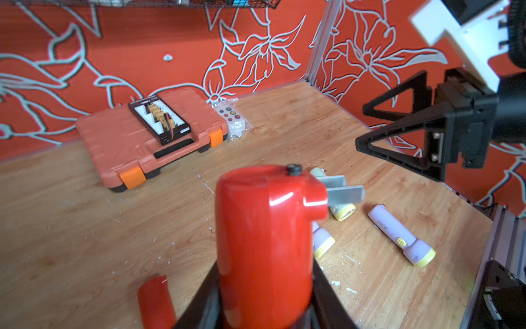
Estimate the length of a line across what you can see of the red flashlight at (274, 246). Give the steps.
True size ≈ 3.3 cm
Edges: (216, 246), (312, 246)
Size in the image = 312 − 216 = 96 px
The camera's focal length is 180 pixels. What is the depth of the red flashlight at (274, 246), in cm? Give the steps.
Depth = focal length × true size / size in the image = 180 × 3.3 / 96 = 6.2 cm
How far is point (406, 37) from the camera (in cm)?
54.9
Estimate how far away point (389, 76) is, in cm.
62.1
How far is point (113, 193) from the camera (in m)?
0.36
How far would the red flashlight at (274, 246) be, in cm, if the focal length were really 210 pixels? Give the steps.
Depth = focal length × true size / size in the image = 210 × 3.3 / 96 = 7.2 cm
